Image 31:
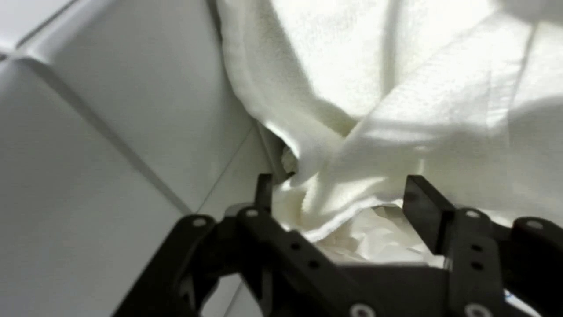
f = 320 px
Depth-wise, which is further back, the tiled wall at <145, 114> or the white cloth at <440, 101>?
The white cloth.
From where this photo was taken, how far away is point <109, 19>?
Around 107 mm.
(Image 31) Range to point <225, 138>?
Around 190 mm.
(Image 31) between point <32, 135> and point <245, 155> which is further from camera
Point <245, 155>.
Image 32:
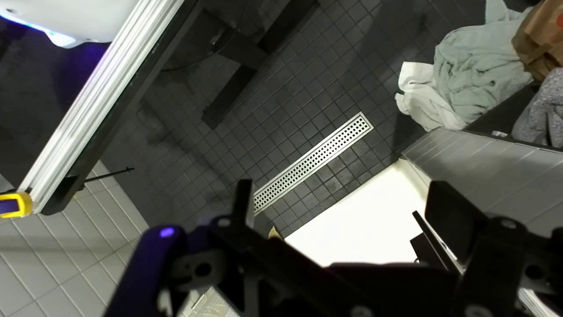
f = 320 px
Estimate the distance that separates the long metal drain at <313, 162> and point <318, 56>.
Around 377 mm.
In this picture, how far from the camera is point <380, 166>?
Around 1136 mm.
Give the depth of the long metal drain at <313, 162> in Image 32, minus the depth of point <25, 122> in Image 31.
1093 mm.
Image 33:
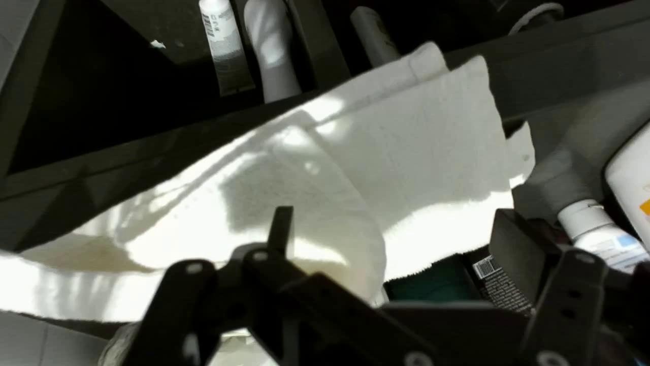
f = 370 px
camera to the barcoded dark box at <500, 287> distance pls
Around 285 mm.
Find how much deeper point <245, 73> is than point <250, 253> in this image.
Around 341 mm.
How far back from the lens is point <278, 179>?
Around 170 mm.
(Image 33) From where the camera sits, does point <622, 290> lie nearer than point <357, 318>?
No.
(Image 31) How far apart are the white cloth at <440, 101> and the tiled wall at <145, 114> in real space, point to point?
Around 134 mm.
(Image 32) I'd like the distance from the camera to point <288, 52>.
Around 1150 mm.
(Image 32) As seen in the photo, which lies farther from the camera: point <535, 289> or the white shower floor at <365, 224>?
The white shower floor at <365, 224>.
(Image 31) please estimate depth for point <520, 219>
Around 117 mm.
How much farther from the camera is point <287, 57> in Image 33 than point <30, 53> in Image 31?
228 mm.
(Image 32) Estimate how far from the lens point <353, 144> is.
Around 1145 mm.
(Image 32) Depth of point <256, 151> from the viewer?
Around 1234 mm.
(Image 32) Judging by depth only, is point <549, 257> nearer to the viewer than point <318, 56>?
Yes.
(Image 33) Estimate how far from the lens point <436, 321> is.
Around 90 mm.
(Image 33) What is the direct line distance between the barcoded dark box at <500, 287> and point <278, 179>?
Around 210 mm.
